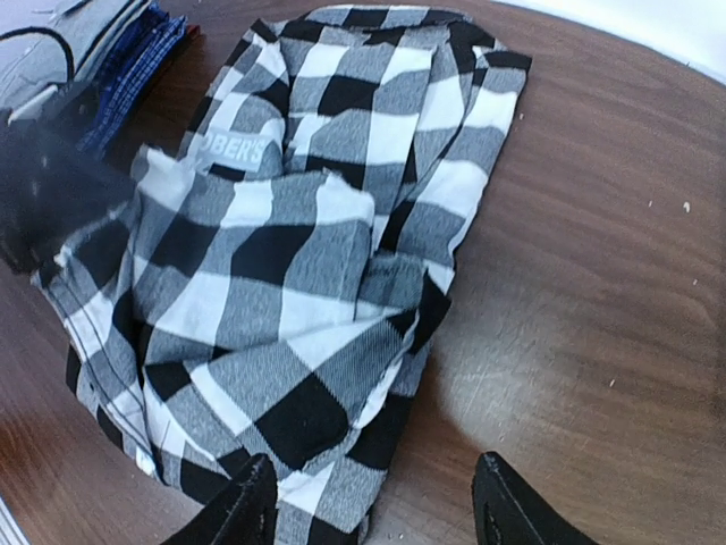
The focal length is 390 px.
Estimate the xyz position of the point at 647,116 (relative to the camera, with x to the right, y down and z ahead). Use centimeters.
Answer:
(21.3, -11.8, 22.4)

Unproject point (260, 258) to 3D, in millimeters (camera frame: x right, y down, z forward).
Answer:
(-57, -6, 197)

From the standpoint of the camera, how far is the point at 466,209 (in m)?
0.218

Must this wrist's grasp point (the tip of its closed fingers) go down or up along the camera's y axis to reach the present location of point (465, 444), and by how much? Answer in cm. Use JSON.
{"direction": "down", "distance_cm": 4.1}

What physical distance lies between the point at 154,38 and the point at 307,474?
1.419 ft

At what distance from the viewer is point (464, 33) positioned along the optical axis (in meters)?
0.251

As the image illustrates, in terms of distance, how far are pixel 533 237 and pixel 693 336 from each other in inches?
4.93

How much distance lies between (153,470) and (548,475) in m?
0.225

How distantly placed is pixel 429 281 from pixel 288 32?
0.888 ft

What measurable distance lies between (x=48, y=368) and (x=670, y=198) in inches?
21.22

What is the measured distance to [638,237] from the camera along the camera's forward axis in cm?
20.2

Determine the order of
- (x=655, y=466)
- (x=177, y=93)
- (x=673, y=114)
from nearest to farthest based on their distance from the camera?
(x=655, y=466) < (x=673, y=114) < (x=177, y=93)

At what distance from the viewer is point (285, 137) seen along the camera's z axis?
276mm

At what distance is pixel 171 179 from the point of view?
0.233 metres

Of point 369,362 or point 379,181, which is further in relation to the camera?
point 379,181

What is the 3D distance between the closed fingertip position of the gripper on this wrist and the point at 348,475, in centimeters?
9.3

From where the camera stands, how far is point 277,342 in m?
0.174

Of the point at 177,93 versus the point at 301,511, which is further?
the point at 177,93

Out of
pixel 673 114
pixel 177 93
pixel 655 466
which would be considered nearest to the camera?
pixel 655 466

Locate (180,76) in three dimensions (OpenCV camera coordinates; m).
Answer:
(-0.202, -0.208, 0.344)

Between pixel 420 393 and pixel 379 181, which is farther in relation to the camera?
pixel 379 181

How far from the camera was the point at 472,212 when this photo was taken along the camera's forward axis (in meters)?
0.222

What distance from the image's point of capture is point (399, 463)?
0.197 meters

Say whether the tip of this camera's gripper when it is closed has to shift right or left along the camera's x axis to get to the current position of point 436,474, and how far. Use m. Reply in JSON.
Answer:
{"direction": "right", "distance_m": 0.036}

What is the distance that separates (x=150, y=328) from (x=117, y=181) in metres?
0.092

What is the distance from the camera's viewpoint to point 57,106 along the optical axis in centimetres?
19.2

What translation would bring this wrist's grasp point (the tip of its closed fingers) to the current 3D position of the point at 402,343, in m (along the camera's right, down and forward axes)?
(0.013, -0.023, 0.070)
